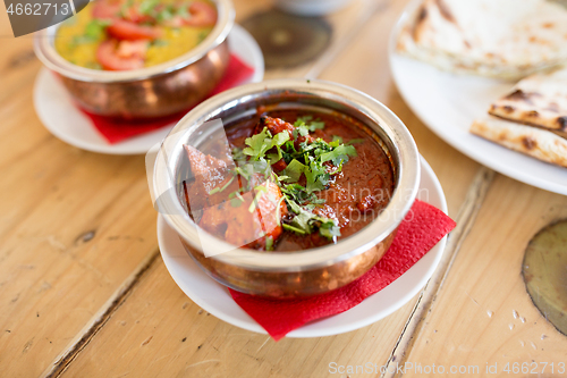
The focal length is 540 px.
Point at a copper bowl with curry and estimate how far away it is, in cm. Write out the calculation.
Pixel: (286, 184)
Edge pixels: (154, 195), (417, 175)
Apparent size = √((417 - 154)² + (195 - 175)²) = 264 px
Real size ≈ 14.6 cm
Depth = focal length × real size / apparent size = 540 × 14.6 / 264 = 29.9 cm
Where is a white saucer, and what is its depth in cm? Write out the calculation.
Pixel: (316, 328)
Edge pixels: (183, 290), (434, 269)
Apparent size = √((434 - 183)² + (290 - 269)²) = 252 px
Real size ≈ 13.4 cm
Depth = focal length × real size / apparent size = 540 × 13.4 / 252 = 28.7 cm
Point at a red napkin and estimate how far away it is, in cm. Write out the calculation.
Pixel: (364, 286)
Edge pixels: (262, 325), (453, 220)
Apparent size = √((453 - 262)² + (325 - 220)²) = 218 px
Real size ≈ 11.6 cm
Depth = focal length × real size / apparent size = 540 × 11.6 / 218 = 28.7 cm
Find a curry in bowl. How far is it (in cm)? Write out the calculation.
Pixel: (288, 179)
Edge pixels: (184, 189), (392, 173)
Apparent size = √((392 - 184)² + (189 - 173)²) = 209 px
Real size ≈ 11.7 cm
Depth = focal length × real size / apparent size = 540 × 11.7 / 209 = 30.2 cm
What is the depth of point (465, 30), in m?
0.45
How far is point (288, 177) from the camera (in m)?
0.30
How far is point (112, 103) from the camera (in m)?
0.40
